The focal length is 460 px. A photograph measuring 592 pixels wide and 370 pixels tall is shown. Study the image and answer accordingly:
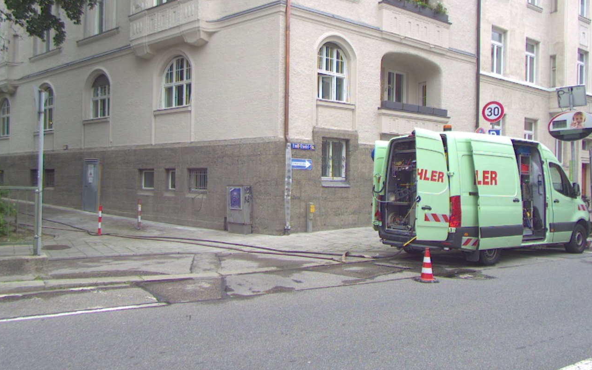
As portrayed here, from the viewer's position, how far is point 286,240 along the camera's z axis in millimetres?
12114

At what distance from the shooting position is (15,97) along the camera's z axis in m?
23.1

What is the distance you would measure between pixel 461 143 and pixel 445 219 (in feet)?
4.87

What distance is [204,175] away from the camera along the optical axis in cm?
1510

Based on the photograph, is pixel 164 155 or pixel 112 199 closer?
pixel 164 155

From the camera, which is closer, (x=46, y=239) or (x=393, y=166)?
(x=393, y=166)

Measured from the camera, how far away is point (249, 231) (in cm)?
1347

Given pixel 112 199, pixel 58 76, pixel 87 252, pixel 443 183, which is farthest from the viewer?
pixel 58 76

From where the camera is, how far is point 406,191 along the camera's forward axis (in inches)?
375

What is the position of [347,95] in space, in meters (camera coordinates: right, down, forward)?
(1.68, -2.90, 15.55)

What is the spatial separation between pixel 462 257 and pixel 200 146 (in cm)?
889

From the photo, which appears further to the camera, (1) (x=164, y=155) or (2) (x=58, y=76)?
(2) (x=58, y=76)

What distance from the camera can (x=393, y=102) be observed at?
1655 centimetres

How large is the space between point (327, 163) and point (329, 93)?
2302 mm

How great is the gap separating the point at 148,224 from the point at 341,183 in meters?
6.62

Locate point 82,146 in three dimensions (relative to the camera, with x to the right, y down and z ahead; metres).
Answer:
(-9.47, -1.67, 19.29)

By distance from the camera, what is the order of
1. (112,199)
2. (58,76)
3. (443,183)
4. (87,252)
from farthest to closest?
(58,76), (112,199), (87,252), (443,183)

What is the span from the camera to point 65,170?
2005cm

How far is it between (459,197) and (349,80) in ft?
24.6

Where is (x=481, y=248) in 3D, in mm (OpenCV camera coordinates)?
(3584, 1198, 9414)

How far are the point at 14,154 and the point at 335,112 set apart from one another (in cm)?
1826

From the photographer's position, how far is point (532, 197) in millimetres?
11207

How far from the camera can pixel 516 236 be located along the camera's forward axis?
10.3m
